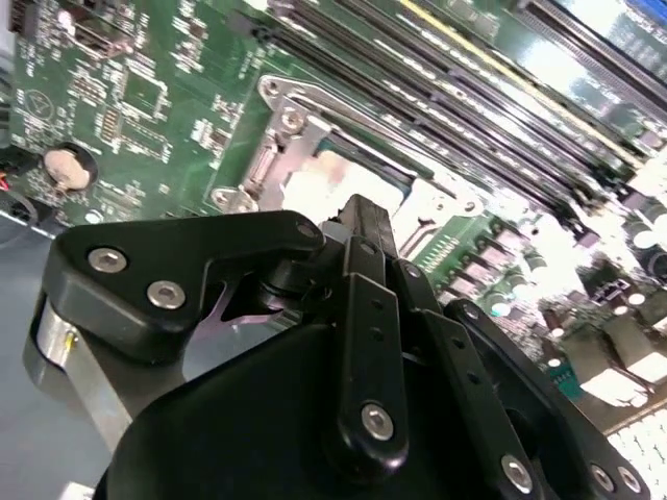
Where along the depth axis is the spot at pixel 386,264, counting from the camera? about 13.0 cm
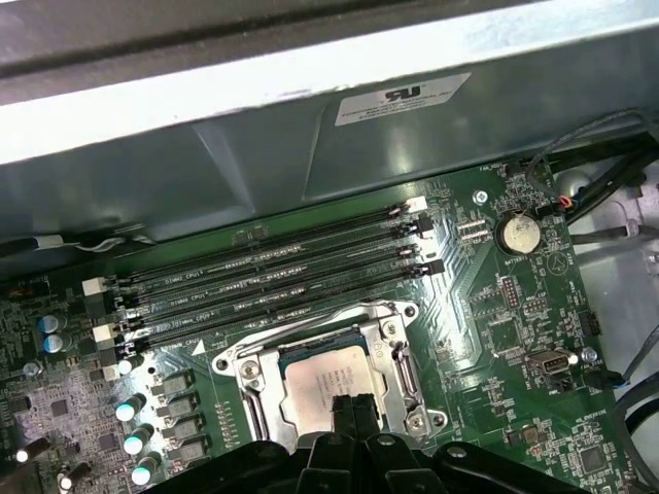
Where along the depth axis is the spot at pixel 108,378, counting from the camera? about 18.7 cm
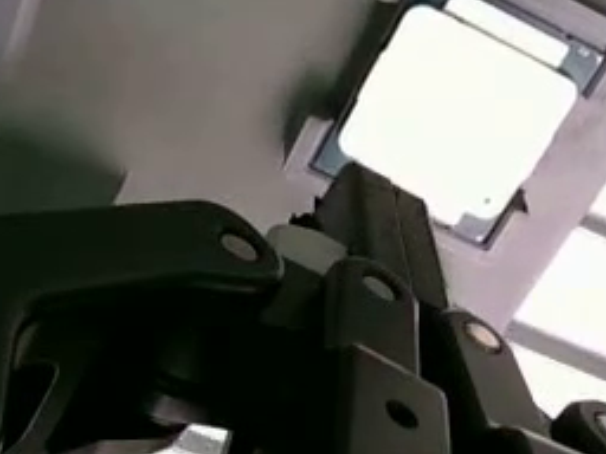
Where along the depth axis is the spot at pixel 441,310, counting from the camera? about 13.4 cm
